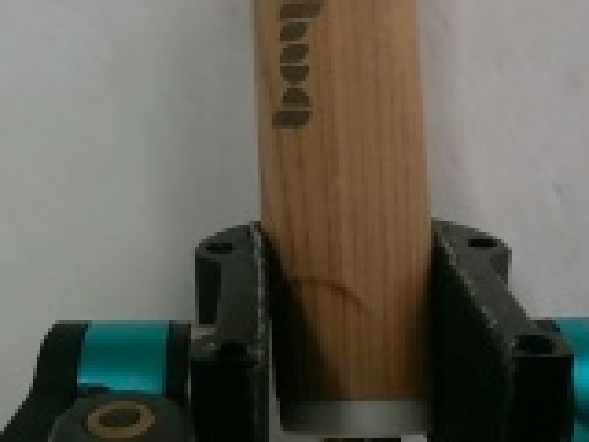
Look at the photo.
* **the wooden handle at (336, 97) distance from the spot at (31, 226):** 5.5 centimetres
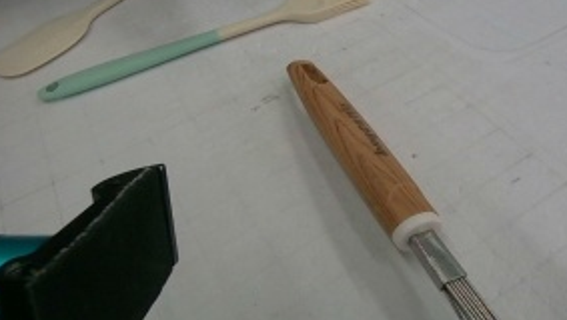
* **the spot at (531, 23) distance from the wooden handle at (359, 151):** 15.4 centimetres
